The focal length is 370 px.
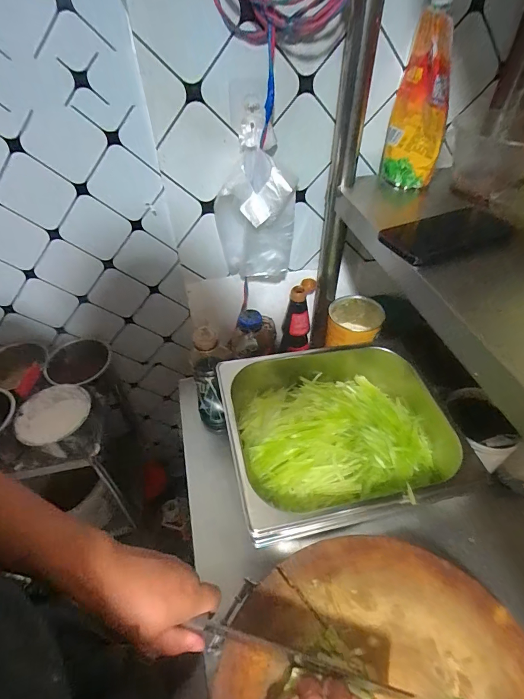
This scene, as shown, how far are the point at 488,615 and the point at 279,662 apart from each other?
9.92 inches

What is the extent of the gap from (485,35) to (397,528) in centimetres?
73.0

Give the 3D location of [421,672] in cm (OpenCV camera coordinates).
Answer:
(17.5, 35.3, 40.3)

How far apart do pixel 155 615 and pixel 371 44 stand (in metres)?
0.654

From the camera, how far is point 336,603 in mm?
450

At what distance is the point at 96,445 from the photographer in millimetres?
712

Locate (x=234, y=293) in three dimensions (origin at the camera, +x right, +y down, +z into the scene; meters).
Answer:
(-0.055, -0.111, 0.730)

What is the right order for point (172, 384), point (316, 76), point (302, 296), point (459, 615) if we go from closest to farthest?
1. point (459, 615)
2. point (316, 76)
3. point (302, 296)
4. point (172, 384)

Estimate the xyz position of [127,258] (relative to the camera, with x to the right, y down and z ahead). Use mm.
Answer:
(-278, -188, 758)

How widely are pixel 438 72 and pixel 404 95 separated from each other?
7.1 centimetres

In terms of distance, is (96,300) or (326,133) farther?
(96,300)

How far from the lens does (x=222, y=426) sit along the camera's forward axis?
71.8 centimetres

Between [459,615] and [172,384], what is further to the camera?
[172,384]

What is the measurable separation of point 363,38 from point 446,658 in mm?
719

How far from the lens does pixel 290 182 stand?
0.571 meters

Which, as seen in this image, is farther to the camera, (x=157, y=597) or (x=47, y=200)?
(x=47, y=200)

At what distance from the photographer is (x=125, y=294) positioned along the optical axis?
815 millimetres

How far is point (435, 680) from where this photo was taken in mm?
397

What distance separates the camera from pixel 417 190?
54.1 cm

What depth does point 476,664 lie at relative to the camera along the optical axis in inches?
16.01

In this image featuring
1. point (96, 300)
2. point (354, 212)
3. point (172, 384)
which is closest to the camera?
point (354, 212)

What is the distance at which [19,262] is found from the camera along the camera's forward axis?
28.25 inches

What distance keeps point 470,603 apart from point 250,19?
775 mm
